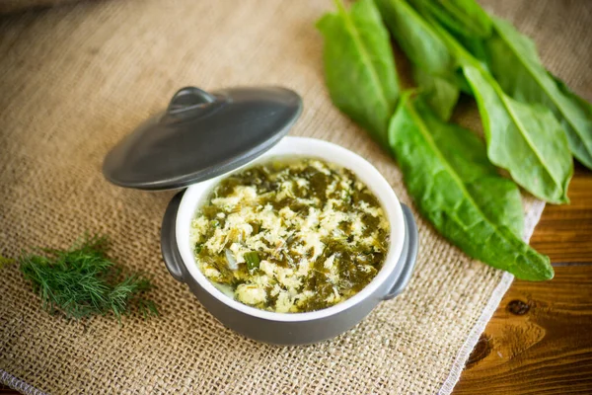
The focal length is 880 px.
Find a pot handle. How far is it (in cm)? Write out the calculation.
Pixel: (406, 254)
Edge pixels: (396, 295), (408, 207)
Apparent size = √((408 − 396)² + (295 − 207)²) = 89 px
True size ≈ 5.0 cm
Depth = focal length × true size / apparent size = 880 × 5.0 / 89 = 49.4 cm
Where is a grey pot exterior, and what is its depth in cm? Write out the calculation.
Pixel: (283, 326)
Edge pixels: (169, 271), (400, 292)
Apparent size = √((400 − 169)² + (292 − 271)²) = 232 px
True size ≈ 12.7 cm
Depth = focal length × true size / apparent size = 880 × 12.7 / 232 = 48.2 cm
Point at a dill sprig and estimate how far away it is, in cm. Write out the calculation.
Pixel: (86, 281)
Edge pixels: (19, 262), (154, 303)
Apparent size = √((154 − 19)² + (303 − 262)²) = 141 px
True size ≈ 8.4 cm
Depth = focal length × true size / apparent size = 880 × 8.4 / 141 = 52.4 cm
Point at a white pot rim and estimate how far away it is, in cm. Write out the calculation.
Pixel: (312, 152)
Edge pixels: (178, 247), (399, 203)
Apparent size = √((399 − 178)² + (247 − 203)²) = 225 px
True size ≈ 13.0 cm
Depth = focal length × true size / apparent size = 880 × 13.0 / 225 = 50.8 cm
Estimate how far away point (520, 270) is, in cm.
52.5
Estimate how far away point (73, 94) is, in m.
0.615
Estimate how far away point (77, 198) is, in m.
0.569
